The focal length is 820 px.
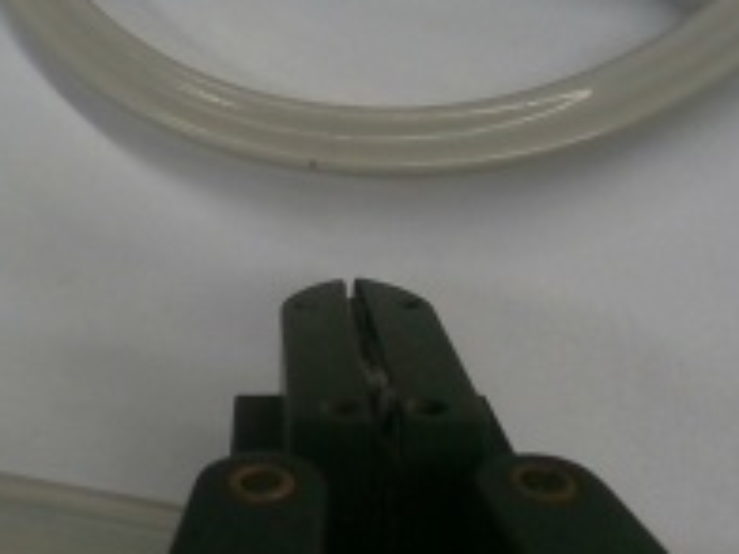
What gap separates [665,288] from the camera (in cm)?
11.8

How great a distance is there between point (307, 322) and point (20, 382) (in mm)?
55

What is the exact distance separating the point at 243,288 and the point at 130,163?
0.026 m

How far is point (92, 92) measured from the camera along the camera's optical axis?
12.5 cm

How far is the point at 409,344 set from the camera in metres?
0.087

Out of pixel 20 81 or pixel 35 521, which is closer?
pixel 35 521

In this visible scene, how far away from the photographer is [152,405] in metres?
0.117

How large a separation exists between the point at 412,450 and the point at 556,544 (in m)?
0.016

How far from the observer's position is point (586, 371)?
0.383ft

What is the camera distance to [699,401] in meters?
0.116

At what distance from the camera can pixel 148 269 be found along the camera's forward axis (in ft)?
0.396

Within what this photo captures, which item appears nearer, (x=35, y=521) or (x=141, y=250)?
(x=35, y=521)

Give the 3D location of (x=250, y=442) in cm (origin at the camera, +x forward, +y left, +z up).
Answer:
(8.2, 1.2, -1.7)

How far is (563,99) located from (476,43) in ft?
0.052

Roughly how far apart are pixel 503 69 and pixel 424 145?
0.017 meters

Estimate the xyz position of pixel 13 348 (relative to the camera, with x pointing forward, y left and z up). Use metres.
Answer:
(0.119, 0.054, -0.011)

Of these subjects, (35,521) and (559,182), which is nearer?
(35,521)

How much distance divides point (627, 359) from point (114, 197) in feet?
0.256

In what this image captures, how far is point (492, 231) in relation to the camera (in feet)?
0.393

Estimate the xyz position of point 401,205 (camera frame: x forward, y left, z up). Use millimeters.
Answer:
(118, -4, 10)

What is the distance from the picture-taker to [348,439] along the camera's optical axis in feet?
0.247
